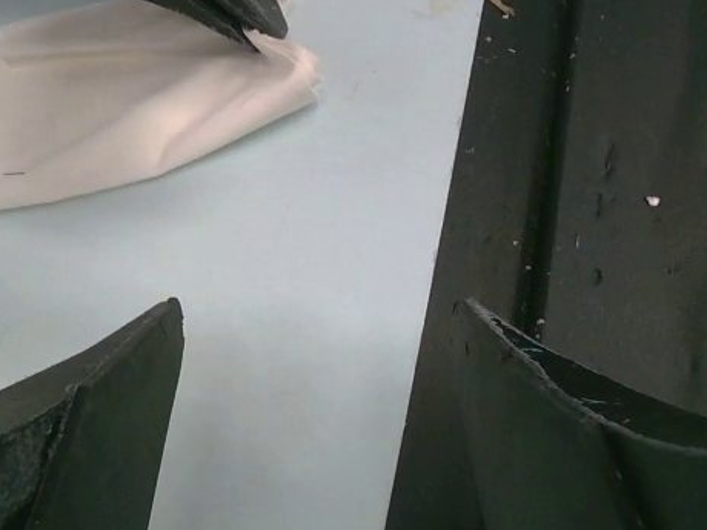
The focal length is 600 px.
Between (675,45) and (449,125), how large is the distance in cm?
8.6

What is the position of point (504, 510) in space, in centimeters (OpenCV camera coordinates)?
(2.8, 4.5, 11.4)

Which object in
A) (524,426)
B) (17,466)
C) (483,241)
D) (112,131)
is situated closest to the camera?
(17,466)

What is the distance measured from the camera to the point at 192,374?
0.664ft

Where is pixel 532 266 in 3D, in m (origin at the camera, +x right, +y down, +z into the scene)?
(0.060, 0.000, 0.207)

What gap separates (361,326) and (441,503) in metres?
0.060

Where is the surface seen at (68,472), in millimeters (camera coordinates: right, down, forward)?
(-41, 30, 84)

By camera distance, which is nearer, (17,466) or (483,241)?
(17,466)

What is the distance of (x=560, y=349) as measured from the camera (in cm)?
19.2

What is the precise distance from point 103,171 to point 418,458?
156 mm

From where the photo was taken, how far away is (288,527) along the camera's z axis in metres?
0.186

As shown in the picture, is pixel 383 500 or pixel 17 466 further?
pixel 383 500

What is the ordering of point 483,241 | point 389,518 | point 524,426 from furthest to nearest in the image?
1. point 483,241
2. point 389,518
3. point 524,426

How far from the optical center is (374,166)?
0.220 metres

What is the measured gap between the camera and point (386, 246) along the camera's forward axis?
0.210m

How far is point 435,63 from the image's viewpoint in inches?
9.07

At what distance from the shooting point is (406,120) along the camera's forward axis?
22.4 centimetres

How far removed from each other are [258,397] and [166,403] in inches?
2.52

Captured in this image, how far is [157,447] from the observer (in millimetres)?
128

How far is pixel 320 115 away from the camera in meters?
0.228

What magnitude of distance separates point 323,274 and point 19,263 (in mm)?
116

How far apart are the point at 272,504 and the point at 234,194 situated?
0.354ft

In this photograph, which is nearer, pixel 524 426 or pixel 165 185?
pixel 524 426
